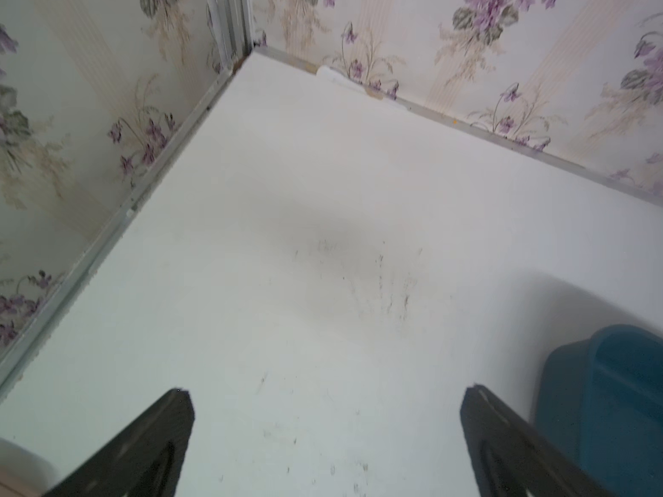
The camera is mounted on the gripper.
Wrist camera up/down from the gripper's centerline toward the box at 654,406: down
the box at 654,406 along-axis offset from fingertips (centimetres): 11.6
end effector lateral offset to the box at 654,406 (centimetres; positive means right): +31.7
